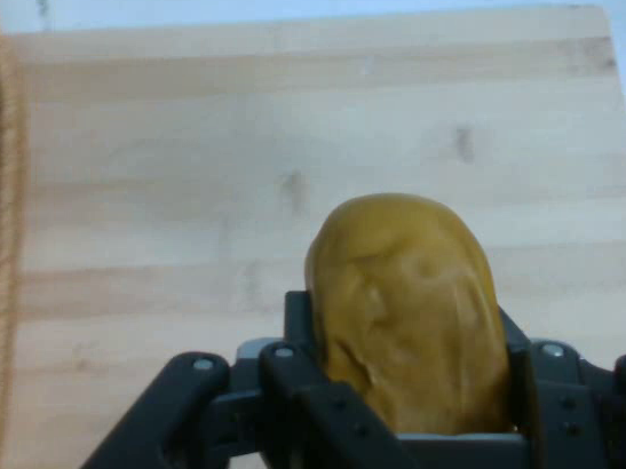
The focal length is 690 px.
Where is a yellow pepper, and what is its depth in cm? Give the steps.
Location: (404, 311)
Edge pixels: (316, 336), (497, 302)
Size in the image = √((497 − 316)² + (336 − 302)²) = 184 px
Physical size ≈ 4.0 cm
Distance = focal length × physical size ÷ size in the image = 690 × 4.0 ÷ 184 = 15.0 cm
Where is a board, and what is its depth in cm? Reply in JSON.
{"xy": [251, 158], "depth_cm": 38.1}
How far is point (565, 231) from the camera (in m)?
0.374
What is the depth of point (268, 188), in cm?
37.7
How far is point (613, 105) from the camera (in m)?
0.395
